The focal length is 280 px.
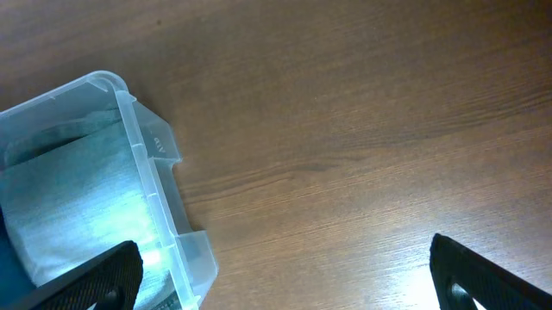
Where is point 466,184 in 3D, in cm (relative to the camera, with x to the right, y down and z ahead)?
(25.2, 4.0, 36.3)

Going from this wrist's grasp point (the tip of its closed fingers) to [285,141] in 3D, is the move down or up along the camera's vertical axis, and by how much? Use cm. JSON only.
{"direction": "up", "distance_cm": 5.2}

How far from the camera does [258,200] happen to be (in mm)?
387

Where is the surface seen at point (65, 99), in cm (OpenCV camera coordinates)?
(-21.9, -5.8, 29.3)

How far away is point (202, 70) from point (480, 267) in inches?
16.25

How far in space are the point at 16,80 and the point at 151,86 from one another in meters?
0.23

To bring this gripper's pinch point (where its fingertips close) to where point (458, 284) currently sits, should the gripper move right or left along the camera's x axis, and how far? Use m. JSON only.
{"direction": "right", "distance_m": 0.053}

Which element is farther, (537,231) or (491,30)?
(491,30)

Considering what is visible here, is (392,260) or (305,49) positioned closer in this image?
(392,260)

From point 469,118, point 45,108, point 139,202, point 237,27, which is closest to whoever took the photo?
point 45,108

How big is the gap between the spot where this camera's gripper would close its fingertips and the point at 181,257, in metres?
0.21

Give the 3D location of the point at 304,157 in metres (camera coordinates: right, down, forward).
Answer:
(0.043, 0.004, 0.387)

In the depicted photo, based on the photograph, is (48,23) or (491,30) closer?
(491,30)

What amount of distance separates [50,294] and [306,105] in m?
0.36

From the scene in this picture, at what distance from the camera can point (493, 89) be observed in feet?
1.23

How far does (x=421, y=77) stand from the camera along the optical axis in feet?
1.26

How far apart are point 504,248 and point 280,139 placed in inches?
12.46

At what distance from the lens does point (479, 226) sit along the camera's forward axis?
355mm

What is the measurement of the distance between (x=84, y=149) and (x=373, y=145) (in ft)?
1.26

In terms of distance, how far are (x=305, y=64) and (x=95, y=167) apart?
316 millimetres

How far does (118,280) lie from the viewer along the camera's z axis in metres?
0.08

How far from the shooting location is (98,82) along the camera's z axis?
290mm

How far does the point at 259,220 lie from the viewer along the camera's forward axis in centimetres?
38.4

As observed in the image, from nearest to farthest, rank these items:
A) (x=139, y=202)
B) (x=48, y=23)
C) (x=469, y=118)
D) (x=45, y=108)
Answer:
(x=45, y=108) < (x=139, y=202) < (x=469, y=118) < (x=48, y=23)

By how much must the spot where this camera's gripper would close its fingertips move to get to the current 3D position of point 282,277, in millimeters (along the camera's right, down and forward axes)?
(12, 130, 277)

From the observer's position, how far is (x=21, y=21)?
461 millimetres

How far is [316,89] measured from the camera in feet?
1.30
